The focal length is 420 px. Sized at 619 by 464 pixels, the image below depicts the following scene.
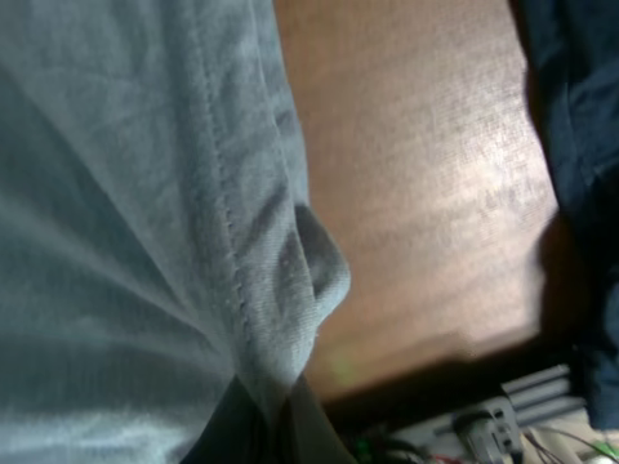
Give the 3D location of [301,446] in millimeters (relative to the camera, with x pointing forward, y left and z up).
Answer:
(58, 1, -30)

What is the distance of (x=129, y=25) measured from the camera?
162 mm

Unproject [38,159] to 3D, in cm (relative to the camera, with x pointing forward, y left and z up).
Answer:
(18.4, 12.8, 3.4)

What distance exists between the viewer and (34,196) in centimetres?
19.0

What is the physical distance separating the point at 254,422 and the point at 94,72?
0.163 metres

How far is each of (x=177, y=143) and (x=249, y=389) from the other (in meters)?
0.125

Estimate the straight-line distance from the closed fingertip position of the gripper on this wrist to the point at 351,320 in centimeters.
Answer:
17.0

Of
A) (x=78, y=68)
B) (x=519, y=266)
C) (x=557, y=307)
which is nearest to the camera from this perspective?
(x=78, y=68)

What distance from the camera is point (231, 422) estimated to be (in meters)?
0.064

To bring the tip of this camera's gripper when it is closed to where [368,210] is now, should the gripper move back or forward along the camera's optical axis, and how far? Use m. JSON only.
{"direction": "forward", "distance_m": 0.127}

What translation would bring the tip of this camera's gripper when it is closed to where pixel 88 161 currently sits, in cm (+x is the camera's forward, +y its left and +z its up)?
(8.8, 9.2, 6.7)

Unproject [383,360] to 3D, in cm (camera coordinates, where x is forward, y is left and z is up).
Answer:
(28.2, -4.8, -8.5)

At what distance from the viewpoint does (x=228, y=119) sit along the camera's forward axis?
0.168 meters

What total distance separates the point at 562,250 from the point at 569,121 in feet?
0.277

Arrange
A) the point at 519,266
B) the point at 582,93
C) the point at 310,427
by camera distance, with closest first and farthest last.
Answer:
the point at 310,427, the point at 582,93, the point at 519,266

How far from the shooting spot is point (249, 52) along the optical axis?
0.552 ft

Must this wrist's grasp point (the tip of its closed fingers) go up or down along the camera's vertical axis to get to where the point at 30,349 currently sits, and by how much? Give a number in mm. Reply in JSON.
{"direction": "down", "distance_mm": 31}

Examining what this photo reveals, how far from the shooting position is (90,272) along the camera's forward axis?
205 millimetres

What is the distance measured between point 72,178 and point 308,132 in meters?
0.115

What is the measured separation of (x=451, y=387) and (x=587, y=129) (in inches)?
7.43

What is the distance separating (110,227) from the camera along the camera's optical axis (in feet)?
0.646

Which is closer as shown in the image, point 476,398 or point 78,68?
point 78,68

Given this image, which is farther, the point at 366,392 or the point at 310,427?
the point at 366,392

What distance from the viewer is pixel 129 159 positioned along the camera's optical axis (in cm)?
17.9

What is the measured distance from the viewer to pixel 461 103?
19.9 centimetres

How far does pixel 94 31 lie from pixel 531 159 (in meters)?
0.210

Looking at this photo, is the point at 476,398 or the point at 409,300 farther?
the point at 476,398
